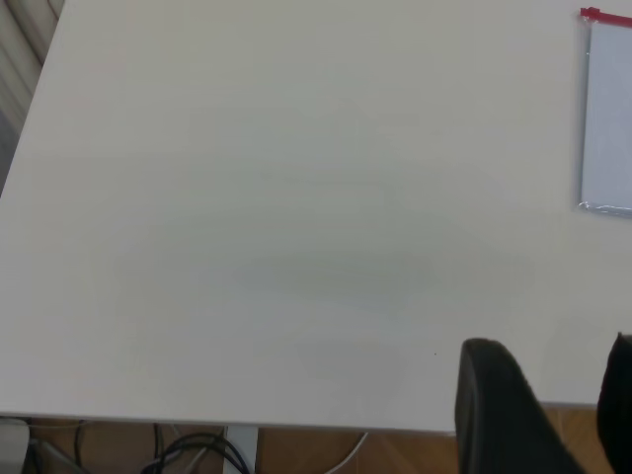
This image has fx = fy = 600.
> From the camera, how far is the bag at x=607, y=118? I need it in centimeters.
Maybe 53.6 cm.
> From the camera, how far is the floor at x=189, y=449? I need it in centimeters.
Maybe 140.1 cm.
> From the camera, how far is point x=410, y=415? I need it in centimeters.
Maybe 43.2 cm.
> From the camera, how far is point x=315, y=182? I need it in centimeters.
Maybe 51.2 cm.
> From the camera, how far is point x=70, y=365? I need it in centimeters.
Maybe 44.7 cm.
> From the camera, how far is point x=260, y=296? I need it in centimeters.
Maybe 46.9 cm.
